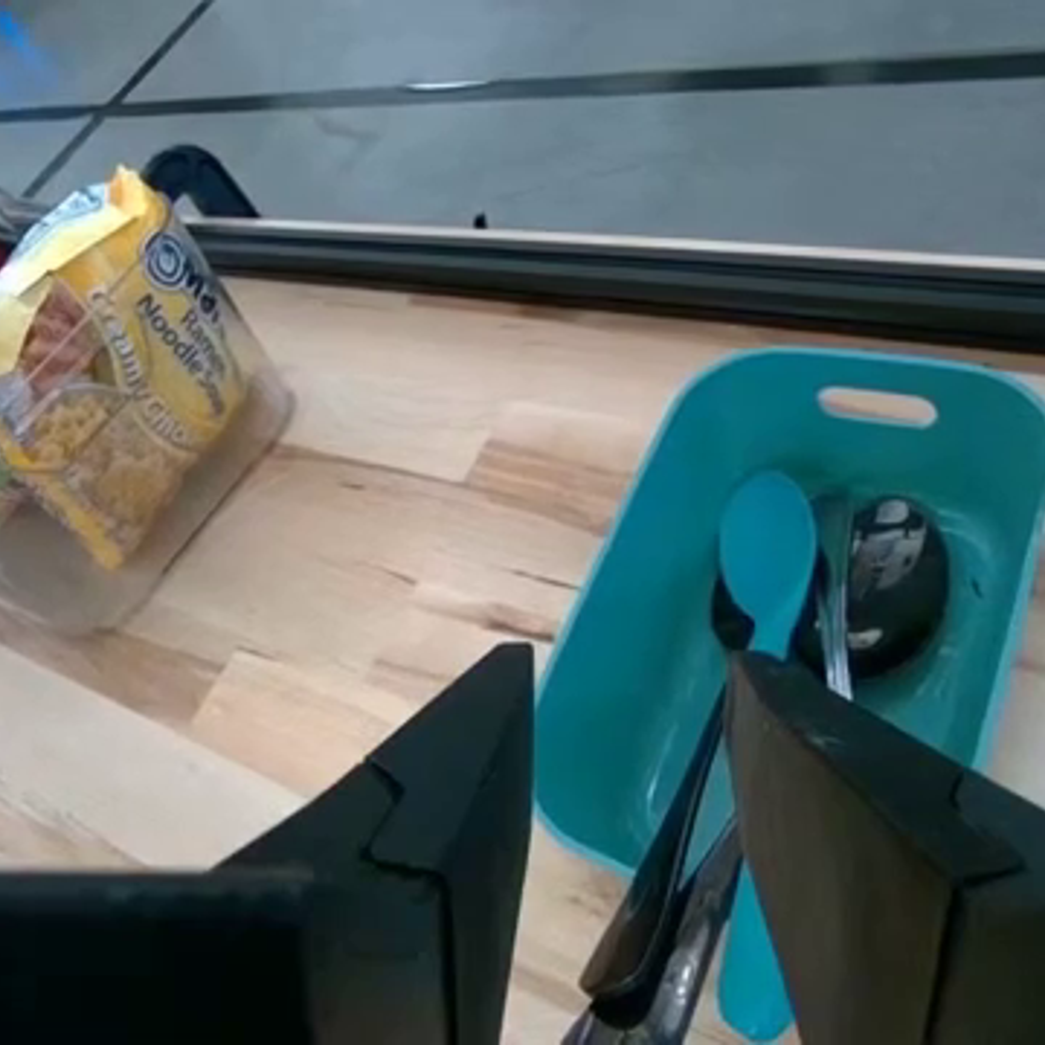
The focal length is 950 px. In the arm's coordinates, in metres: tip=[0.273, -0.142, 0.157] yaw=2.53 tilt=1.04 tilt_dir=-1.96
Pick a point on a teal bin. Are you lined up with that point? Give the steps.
Teal bin: pixel (892, 393)
Going straight down, the gripper lands at: (831, 982)
Error right in the picture ≈ 0.048 m
Error up in the picture ≈ 0.140 m
Picture right, in the arm's axes = (cos(yaw), sin(yaw)) = (cos(2.53), sin(2.53)) = (-0.819, 0.574)
Picture up, in the arm's axes = (-sin(yaw), cos(yaw)) = (-0.574, -0.819)
Move = error right * picture right + error up * picture up = 0.048 * (-0.819, 0.574) + 0.140 * (-0.574, -0.819) = (-0.120, -0.087) m
Goal = tip + move = (0.273, -0.142) + (-0.120, -0.087) = (0.153, -0.229) m
Distance to move = sqrt((-0.120)^2 + (-0.087)^2) = 0.148 m
Lined up (within 0.02 m)? 0.148 >= 0.02, so no
